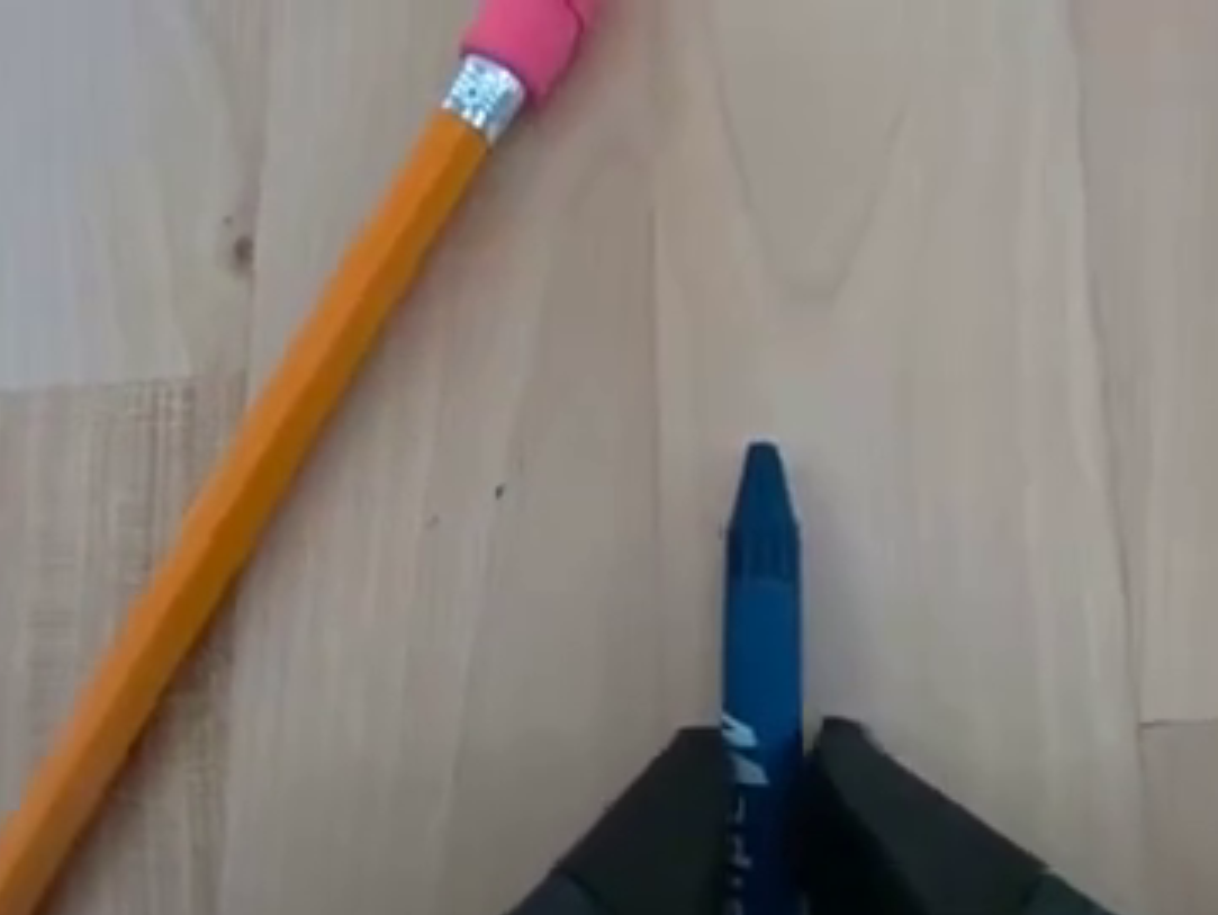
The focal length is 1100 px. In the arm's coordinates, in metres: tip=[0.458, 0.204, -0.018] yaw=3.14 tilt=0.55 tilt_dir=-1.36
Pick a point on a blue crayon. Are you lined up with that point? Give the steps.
Blue crayon: at (764, 626)
Where the gripper would land: (774, 791)
Gap right in the image ≈ 0.000 m
Gap up in the image ≈ 0.014 m
Image right, in the arm's axes = (cos(yaw), sin(yaw)) = (cos(3.14), sin(3.14)) = (-1.000, 0.002)
Image up, in the arm's axes = (-sin(yaw), cos(yaw)) = (-0.002, -1.000)
Move = gap right · image right + gap up · image up = 0.000 · (-1.000, 0.002) + 0.014 · (-0.002, -1.000) = (0.000, -0.014) m
New position = tip + move = (0.458, 0.204) + (0.000, -0.014) = (0.458, 0.190) m
Length of the move = √(0.000² + (-0.014)²) = 0.014 m
Lined up (within 0.02 m)? 0.014 < 0.02, so yes
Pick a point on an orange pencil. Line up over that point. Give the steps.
Orange pencil: at (231, 538)
Where the gripper would land: (774, 791)
Gap right in the image ≈ -0.049 m
Gap up in the image ≈ 0.023 m
Image right, in the arm's axes = (cos(yaw), sin(yaw)) = (cos(3.14), sin(3.14)) = (-1.000, 0.002)
Image up, in the arm's axes = (-sin(yaw), cos(yaw)) = (-0.002, -1.000)
Move = gap right · image right + gap up · image up = -0.049 · (-1.000, 0.002) + 0.023 · (-0.002, -1.000) = (0.049, -0.023) m
New position = tip + move = (0.458, 0.204) + (0.049, -0.023) = (0.507, 0.181) m
Length of the move = √(0.049² + (-0.023)²) = 0.054 m
Already lined up (within 0.02 m)? 0.054 ≥ 0.02, so no
